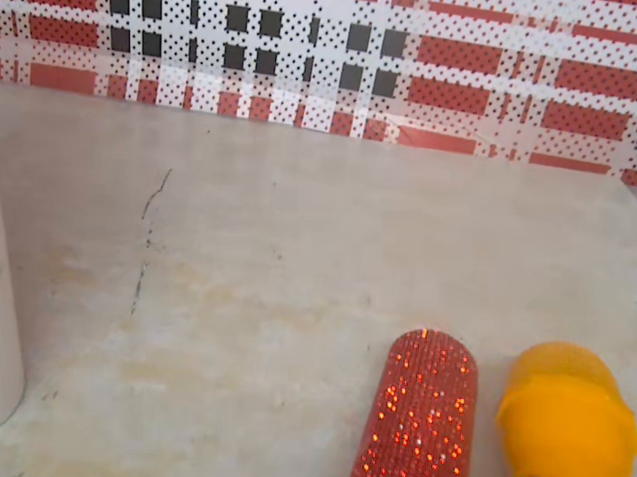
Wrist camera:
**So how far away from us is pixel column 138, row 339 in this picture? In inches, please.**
11.0

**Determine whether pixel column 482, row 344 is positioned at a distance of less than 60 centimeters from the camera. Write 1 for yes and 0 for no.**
1

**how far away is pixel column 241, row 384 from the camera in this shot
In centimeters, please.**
27.2

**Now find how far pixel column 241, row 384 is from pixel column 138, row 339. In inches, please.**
2.2

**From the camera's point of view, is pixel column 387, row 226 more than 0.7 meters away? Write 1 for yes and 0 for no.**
0

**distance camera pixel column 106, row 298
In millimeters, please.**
298

